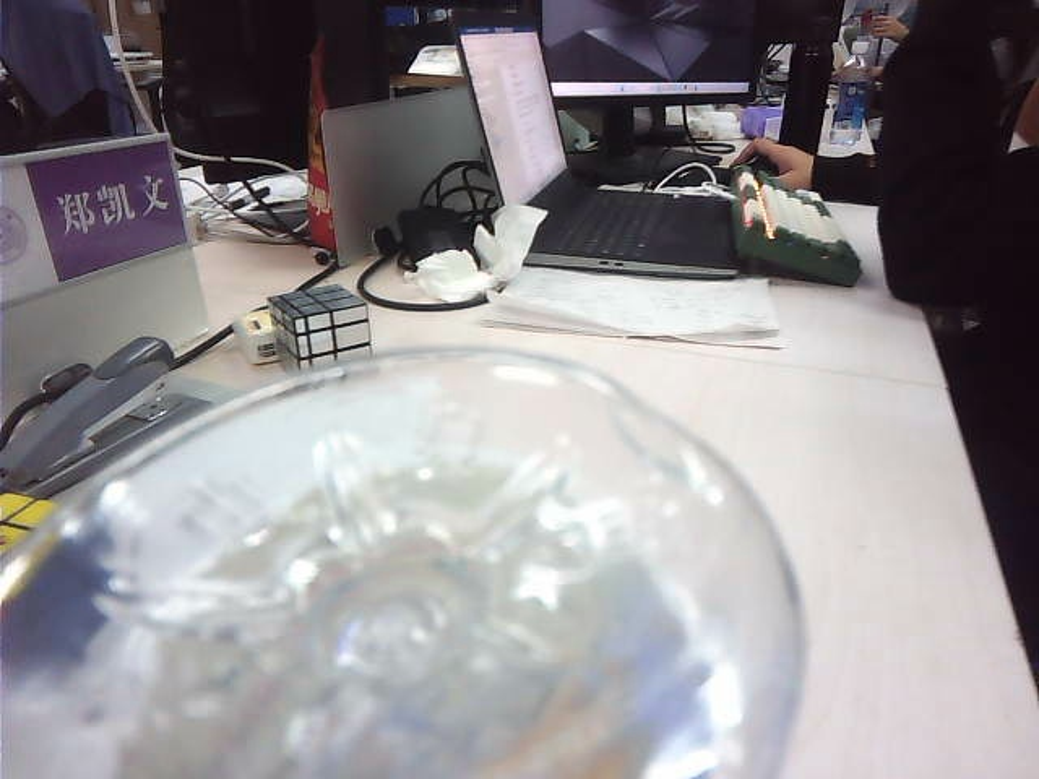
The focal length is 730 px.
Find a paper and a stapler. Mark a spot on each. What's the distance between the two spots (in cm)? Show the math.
Paper: pixel (705, 312), depth ~ 67.7 cm
Stapler: pixel (120, 404), depth ~ 45.8 cm
Offset in the image plane ~ 42.1 cm
Depth offset = 67.7 - 45.8 = 21.9 cm
Distance = sqrt(offset in the image plane**2 + depth offset**2) = sqrt(42.1**2 + 21.9**2) = 47.5 cm
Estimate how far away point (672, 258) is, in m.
0.783
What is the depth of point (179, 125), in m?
0.874
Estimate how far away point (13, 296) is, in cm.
47.3
